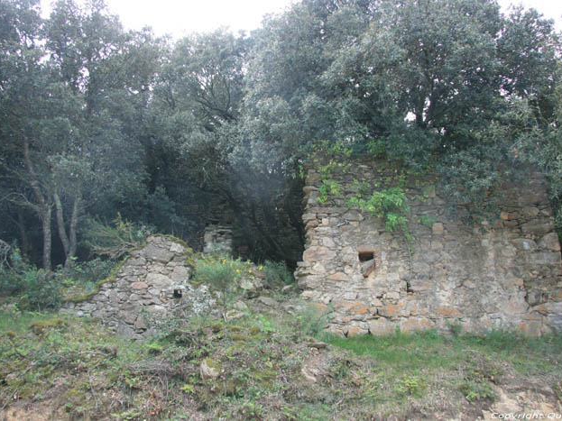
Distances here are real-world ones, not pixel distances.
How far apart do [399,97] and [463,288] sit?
360 centimetres

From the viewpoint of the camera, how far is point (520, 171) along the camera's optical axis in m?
6.66

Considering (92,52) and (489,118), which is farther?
(92,52)

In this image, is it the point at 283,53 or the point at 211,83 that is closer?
the point at 283,53

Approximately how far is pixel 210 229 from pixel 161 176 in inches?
94.1

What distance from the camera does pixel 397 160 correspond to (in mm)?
7090

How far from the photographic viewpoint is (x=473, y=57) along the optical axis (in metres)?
6.45

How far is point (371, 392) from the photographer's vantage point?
14.3ft

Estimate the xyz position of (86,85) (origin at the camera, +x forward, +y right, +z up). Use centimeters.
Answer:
(970, -495, 319)

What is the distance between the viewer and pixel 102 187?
982 cm

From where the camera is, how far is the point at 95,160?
9.81m

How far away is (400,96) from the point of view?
6996 mm

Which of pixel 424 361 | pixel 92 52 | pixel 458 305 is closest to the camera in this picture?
pixel 424 361

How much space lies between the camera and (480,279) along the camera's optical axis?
6660 millimetres

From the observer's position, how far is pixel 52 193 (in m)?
9.16

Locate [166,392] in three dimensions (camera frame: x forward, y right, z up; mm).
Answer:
(4047, -1216, -1933)

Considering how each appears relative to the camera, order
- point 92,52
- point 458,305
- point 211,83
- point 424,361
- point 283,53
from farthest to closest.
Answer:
point 211,83 → point 92,52 → point 283,53 → point 458,305 → point 424,361

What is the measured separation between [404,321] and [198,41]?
9604mm

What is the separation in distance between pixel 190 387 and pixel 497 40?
7.61m

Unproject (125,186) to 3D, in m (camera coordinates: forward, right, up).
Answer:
(9.75, -3.96, 0.62)

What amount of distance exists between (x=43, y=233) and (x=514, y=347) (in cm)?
1043

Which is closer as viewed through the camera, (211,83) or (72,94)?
(72,94)

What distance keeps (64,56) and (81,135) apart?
6.86 feet
